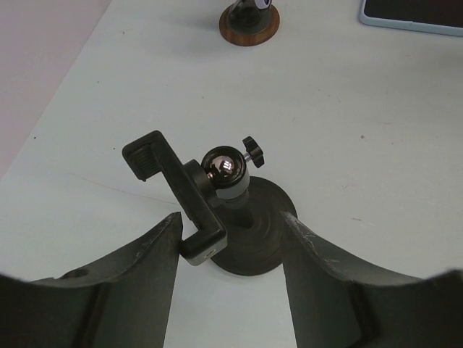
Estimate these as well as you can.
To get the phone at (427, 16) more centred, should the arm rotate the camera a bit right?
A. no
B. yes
B
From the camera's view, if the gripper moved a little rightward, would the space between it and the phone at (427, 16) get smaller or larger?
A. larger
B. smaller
B
